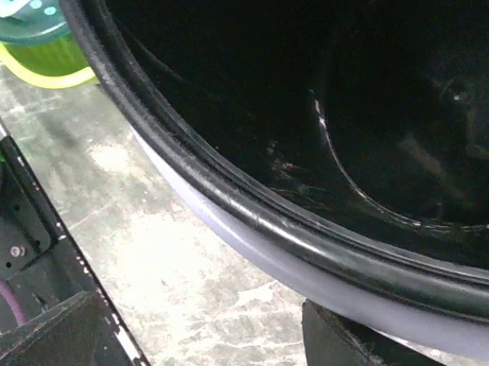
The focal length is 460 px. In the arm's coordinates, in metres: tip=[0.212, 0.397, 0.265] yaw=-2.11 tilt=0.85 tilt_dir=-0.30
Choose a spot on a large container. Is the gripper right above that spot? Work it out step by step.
Large container: at (411, 109)
Going straight down, the gripper lands at: (293, 252)
Error right in the picture ≈ 0.078 m
Error up in the picture ≈ 0.086 m
Picture right, in the arm's axes = (cos(yaw), sin(yaw)) = (cos(-2.11), sin(-2.11)) = (-0.513, -0.858)
Picture up, in the arm's axes = (-sin(yaw), cos(yaw)) = (0.858, -0.513)
Move = error right · picture right + error up · picture up = 0.078 · (-0.513, -0.858) + 0.086 · (0.858, -0.513) = (0.034, -0.111) m
New position = tip + move = (0.212, 0.397) + (0.034, -0.111) = (0.246, 0.286) m
Distance to move = √(0.034² + (-0.111)²) = 0.116 m
Lined up (within 0.02 m)? 0.116 ≥ 0.02, so no
